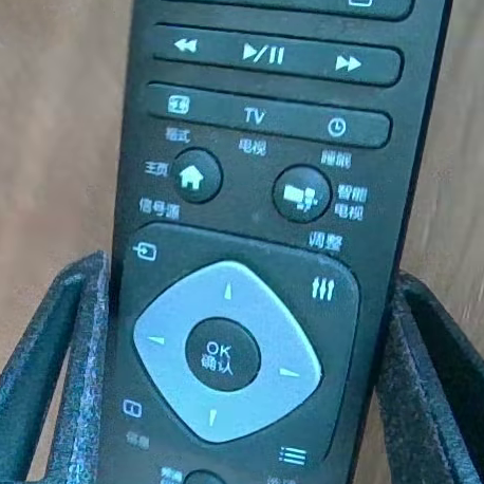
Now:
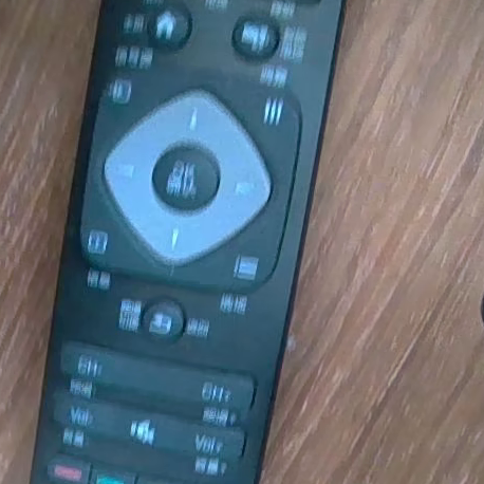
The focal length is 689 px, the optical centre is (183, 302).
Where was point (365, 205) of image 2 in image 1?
hidden
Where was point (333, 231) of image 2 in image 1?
hidden
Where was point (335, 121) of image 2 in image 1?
hidden
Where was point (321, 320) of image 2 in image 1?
hidden
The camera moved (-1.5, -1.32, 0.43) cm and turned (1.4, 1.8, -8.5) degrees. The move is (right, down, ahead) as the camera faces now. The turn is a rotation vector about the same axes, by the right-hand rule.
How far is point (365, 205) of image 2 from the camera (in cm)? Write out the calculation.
Same point in image 1: hidden, so can't triangulate
Depth: about 15.1 cm
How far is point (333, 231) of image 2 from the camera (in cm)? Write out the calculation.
Same point in image 1: hidden, so can't triangulate
Depth: about 15.3 cm
